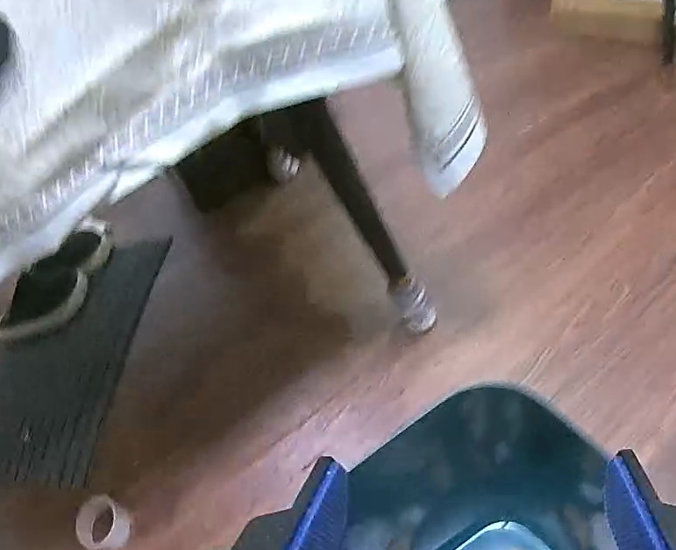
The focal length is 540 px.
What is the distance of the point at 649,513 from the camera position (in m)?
0.079

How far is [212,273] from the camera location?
103.1 cm

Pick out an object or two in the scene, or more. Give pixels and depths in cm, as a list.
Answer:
- dark mat (65, 362): 98.8 cm
- tape roll (104, 522): 71.6 cm

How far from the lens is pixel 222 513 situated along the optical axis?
0.682m

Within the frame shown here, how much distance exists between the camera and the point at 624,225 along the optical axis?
824 millimetres

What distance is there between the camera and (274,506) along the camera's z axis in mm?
667

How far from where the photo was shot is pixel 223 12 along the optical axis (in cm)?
37.8

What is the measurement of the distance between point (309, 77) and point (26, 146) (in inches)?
8.99

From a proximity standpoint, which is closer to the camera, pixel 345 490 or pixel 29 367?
pixel 345 490

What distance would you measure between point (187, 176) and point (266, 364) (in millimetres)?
482

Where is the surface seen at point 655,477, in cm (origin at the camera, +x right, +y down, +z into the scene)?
(37.3, 24.5, 53.2)

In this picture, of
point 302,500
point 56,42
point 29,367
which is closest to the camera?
point 302,500

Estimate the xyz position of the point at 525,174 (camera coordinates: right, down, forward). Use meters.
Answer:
(0.354, -0.200, 0.985)

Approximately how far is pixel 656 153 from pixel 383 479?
2.980ft

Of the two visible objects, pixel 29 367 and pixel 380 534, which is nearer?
pixel 380 534

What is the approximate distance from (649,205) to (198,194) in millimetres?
905

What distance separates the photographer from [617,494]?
0.308 feet

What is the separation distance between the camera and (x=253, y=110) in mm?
440
